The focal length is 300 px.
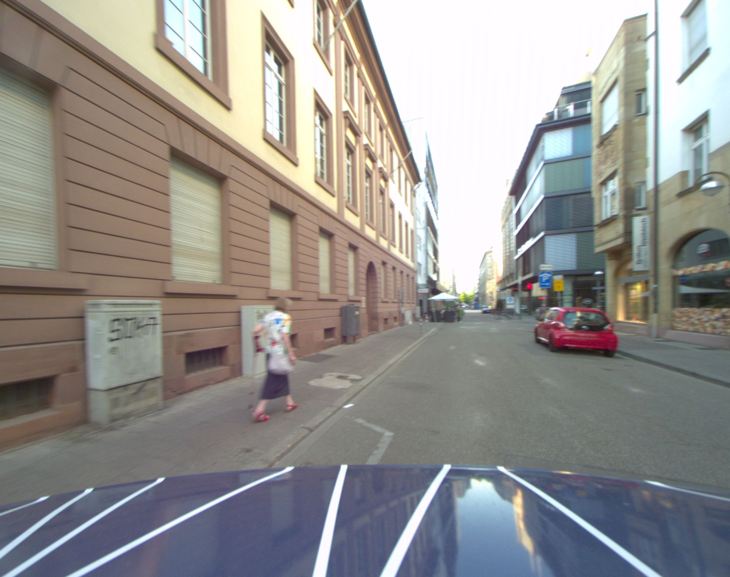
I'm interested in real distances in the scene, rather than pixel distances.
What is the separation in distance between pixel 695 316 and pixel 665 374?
502 cm

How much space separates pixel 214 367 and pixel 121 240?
8.92 ft

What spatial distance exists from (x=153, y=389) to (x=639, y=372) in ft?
34.1

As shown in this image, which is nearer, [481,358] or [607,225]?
[481,358]

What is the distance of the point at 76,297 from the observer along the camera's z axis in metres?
3.41

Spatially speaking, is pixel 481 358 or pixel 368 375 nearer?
pixel 368 375

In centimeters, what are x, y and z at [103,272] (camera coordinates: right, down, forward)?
(-341, -21, 376)

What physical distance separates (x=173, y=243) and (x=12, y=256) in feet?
6.68

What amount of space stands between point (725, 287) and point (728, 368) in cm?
367

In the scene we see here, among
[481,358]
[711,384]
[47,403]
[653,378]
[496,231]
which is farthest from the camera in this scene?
[496,231]

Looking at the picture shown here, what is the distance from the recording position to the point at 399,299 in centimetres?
2217

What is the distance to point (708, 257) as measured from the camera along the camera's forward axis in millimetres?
12306

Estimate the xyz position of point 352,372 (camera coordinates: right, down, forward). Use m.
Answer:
(-0.34, 2.11, 7.50)

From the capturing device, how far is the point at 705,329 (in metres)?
10.5

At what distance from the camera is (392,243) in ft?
66.9

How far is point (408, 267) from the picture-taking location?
25723 mm

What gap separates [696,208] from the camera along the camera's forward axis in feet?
35.3

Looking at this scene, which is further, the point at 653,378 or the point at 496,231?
the point at 496,231

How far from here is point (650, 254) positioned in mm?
13068

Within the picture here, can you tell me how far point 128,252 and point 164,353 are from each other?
5.08 feet

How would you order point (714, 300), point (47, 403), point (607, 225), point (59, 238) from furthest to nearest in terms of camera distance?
point (607, 225)
point (714, 300)
point (59, 238)
point (47, 403)

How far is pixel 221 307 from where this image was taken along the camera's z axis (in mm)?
5693

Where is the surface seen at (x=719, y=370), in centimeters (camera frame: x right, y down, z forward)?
(813, 192, 750)
